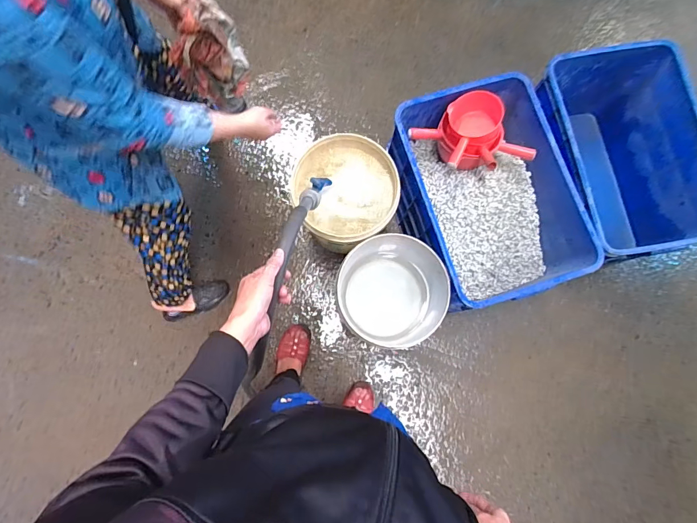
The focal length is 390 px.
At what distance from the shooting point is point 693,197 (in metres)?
1.125

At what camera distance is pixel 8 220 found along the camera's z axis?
4.809 ft

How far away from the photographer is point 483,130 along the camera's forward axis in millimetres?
1118

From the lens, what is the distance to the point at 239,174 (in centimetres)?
147.8

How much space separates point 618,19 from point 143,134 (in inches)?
73.42

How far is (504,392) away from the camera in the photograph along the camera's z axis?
1.361m

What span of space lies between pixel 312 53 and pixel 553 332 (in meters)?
1.424

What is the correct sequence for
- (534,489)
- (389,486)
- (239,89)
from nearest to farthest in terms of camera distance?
(389,486) → (239,89) → (534,489)

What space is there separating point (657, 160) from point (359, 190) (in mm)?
970

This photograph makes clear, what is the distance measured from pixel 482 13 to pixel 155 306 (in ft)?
5.629

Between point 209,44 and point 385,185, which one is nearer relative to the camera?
point 209,44

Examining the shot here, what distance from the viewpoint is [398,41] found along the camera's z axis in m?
1.600

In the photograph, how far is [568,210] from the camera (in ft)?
3.617

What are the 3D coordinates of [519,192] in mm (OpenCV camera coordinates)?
(530, -214, 1211)

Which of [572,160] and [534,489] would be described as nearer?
[572,160]

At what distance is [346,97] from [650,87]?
101.6 cm

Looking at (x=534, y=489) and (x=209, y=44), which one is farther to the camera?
(x=534, y=489)

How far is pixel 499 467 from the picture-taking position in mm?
1342

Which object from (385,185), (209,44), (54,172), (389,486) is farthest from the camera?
(385,185)

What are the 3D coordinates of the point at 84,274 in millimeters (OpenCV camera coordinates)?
(-958, 49, 1424)

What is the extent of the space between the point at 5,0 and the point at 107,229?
3.990 feet

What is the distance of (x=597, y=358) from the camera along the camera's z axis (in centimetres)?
139.0

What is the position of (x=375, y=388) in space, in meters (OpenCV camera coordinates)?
(0.093, 0.432, 1.331)
